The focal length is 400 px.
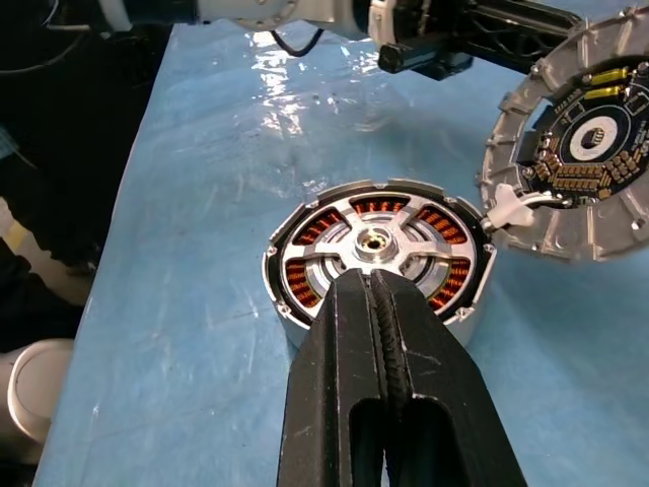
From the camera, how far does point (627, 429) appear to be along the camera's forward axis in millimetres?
142

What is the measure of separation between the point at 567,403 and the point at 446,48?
0.180 m

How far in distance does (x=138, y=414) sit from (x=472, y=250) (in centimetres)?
15.8

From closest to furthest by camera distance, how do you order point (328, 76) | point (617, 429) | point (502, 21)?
point (617, 429) → point (502, 21) → point (328, 76)

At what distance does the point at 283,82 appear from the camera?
0.406 metres

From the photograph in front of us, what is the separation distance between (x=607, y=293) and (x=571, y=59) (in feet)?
0.344

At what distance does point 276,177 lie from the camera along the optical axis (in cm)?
28.9

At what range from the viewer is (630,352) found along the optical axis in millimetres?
161

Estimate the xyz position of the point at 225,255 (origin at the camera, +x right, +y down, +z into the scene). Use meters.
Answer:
(-0.056, 0.006, 0.238)

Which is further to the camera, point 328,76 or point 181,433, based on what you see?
point 328,76

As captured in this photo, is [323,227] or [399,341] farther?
[323,227]

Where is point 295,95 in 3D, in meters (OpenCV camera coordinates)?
(-0.023, -0.143, 0.380)

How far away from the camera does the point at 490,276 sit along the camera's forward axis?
0.151 meters

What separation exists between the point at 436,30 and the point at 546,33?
0.055 m

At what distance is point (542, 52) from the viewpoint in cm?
18.1

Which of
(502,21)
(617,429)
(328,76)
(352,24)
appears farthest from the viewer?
(328,76)

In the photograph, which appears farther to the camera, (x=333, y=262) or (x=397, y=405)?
(x=333, y=262)

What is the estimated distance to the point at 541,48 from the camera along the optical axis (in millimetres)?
181

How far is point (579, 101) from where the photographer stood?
0.141 m

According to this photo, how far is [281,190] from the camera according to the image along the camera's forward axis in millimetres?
277

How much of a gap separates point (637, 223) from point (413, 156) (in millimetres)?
179

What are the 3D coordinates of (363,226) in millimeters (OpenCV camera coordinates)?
(19, -8, 173)

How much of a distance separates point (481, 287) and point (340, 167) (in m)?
0.162
